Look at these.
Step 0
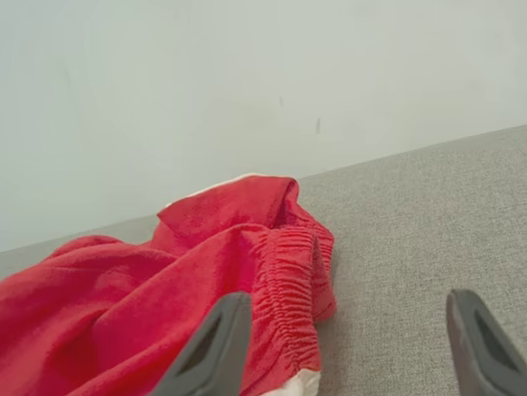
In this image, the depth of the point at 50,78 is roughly 689 millimetres.
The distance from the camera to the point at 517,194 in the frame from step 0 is 279 millimetres.
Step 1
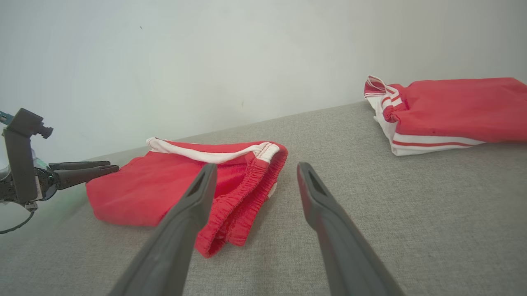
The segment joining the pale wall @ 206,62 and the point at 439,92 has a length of 504 millimetres.
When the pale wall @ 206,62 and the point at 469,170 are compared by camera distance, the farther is the pale wall @ 206,62.
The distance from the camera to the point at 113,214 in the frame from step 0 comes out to 746 millimetres.
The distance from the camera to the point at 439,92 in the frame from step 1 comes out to 266 millimetres.
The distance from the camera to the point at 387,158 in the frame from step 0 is 429 millimetres.
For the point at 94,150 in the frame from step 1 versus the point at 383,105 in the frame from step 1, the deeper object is the point at 94,150 in the frame from step 1.
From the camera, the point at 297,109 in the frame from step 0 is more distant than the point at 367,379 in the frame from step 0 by 429 millimetres.
